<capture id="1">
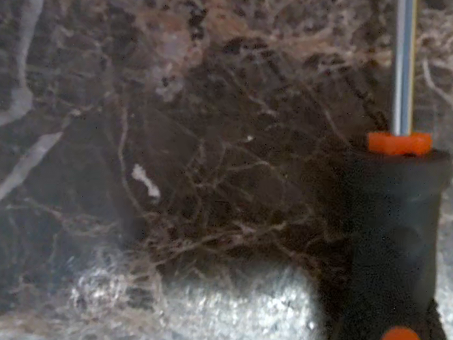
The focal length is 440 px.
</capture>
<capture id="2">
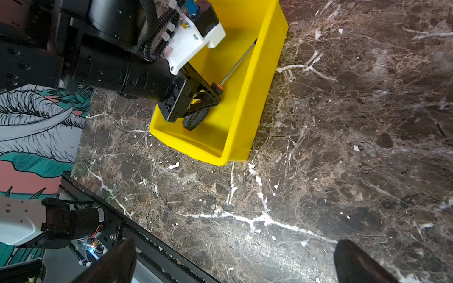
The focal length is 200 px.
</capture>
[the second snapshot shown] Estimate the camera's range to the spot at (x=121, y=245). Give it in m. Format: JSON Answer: {"estimate_m": 0.089}
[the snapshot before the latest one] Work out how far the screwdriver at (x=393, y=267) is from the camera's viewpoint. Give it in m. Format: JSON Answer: {"estimate_m": 0.096}
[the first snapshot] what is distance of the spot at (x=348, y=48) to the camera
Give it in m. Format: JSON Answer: {"estimate_m": 0.106}
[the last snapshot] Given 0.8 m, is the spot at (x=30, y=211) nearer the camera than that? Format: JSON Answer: {"estimate": true}
